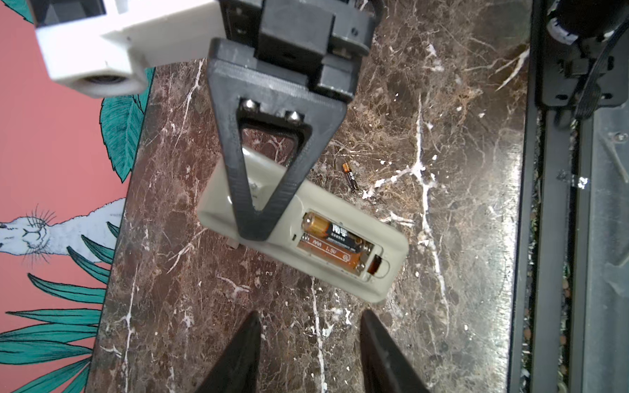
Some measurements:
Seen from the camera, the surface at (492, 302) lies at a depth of 28.2 cm.
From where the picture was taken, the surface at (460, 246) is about 29.9 cm away.
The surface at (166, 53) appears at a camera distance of 12.3 cm.
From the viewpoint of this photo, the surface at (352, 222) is 14.5 cm away.
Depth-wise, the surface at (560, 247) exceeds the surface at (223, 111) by 16.2 cm.
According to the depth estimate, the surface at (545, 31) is 28.1 cm from the camera.
